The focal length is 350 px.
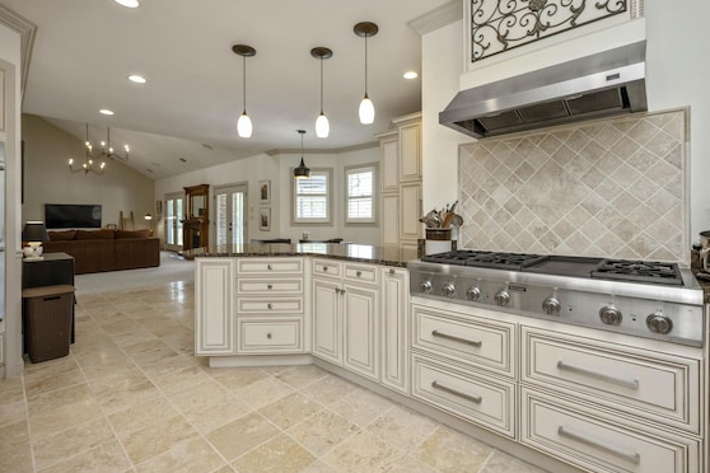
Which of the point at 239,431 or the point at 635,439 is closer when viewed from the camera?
the point at 635,439

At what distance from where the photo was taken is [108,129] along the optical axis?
943 centimetres

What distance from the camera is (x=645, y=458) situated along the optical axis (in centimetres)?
129

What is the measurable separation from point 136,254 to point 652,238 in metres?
9.09

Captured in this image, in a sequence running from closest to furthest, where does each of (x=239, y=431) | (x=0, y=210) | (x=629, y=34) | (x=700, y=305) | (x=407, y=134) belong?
(x=700, y=305) → (x=629, y=34) → (x=239, y=431) → (x=0, y=210) → (x=407, y=134)

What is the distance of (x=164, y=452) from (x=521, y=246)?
2231 mm

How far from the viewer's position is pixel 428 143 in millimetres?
2622

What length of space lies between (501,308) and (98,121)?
6.42m

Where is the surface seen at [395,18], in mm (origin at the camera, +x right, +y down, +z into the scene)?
(300, -1604, 2529)

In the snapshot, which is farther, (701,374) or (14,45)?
(14,45)

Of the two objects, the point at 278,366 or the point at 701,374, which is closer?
the point at 701,374

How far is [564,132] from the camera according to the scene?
1982 mm

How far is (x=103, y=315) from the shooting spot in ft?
14.0

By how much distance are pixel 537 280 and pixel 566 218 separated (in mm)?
705

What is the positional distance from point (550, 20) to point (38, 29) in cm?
364

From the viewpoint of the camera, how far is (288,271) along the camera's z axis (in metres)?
2.64

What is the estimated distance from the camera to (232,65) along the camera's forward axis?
3.41 metres

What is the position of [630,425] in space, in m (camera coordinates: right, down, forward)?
(1.05, 0.72, 1.31)

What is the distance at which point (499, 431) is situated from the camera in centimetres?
166

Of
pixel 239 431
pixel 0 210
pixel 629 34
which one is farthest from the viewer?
pixel 0 210

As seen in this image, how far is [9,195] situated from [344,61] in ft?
9.19

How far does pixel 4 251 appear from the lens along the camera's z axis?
2.59m

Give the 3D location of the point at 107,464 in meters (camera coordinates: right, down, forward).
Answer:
(-1.13, 1.04, 1.68)
